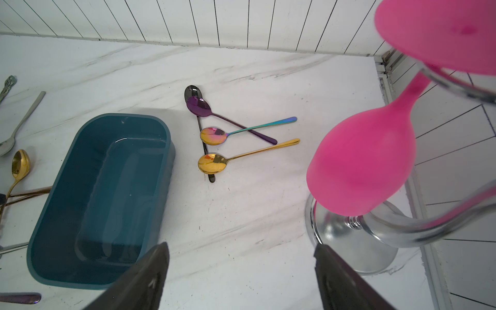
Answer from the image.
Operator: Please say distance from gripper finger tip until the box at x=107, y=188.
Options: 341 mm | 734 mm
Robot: 341 mm
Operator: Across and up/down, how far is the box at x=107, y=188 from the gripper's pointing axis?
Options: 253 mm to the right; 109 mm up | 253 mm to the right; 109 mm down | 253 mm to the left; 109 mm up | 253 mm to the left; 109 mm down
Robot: 253 mm to the left; 109 mm down
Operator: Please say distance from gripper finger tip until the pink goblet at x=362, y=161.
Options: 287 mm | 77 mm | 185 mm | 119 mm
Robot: 119 mm
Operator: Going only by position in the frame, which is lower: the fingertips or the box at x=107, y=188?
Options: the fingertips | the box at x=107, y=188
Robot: the fingertips
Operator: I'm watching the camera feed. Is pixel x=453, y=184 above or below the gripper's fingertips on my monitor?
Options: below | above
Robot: above
